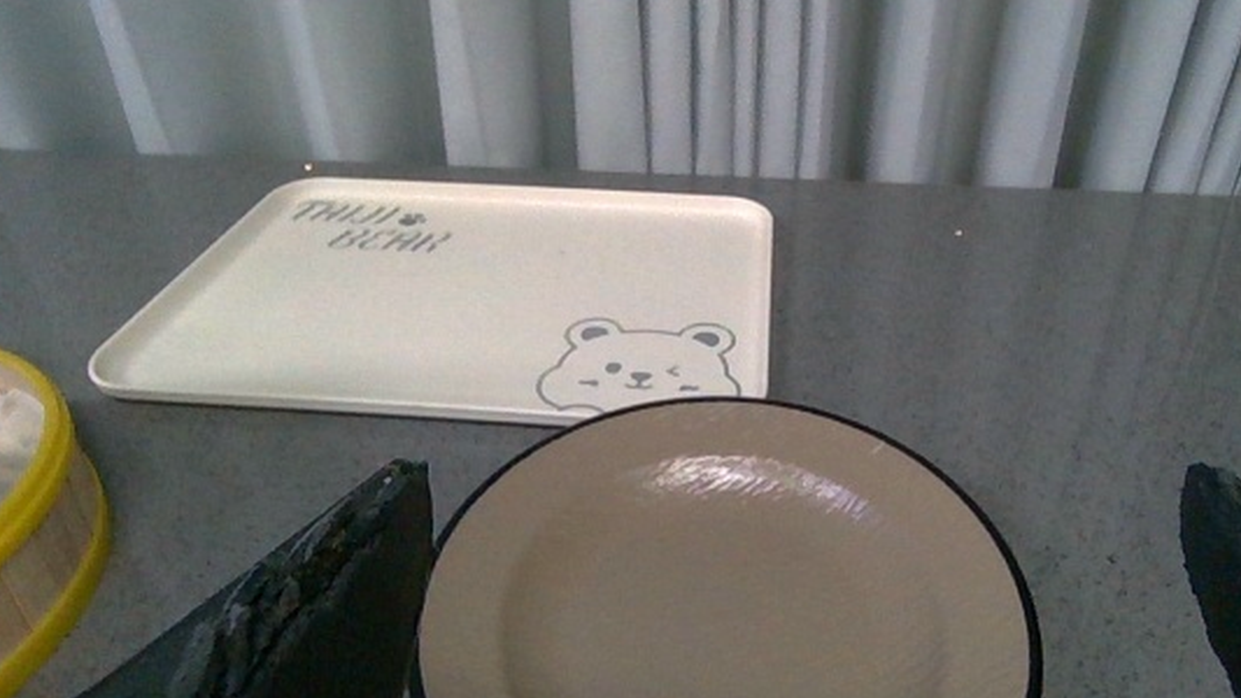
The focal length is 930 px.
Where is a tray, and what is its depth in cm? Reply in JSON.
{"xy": [406, 308], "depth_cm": 57.5}
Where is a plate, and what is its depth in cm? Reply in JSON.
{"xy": [722, 634], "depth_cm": 36.0}
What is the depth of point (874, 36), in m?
0.713
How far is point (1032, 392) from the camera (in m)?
0.515
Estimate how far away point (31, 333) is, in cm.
54.8
